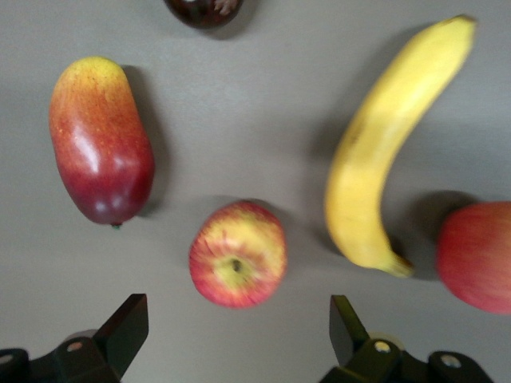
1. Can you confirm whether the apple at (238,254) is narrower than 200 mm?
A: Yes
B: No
A: Yes
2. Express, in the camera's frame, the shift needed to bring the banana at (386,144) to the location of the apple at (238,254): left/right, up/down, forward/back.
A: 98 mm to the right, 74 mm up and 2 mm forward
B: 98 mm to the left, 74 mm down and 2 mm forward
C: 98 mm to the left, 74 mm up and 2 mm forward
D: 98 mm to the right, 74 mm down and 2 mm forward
B: 98 mm to the left, 74 mm down and 2 mm forward
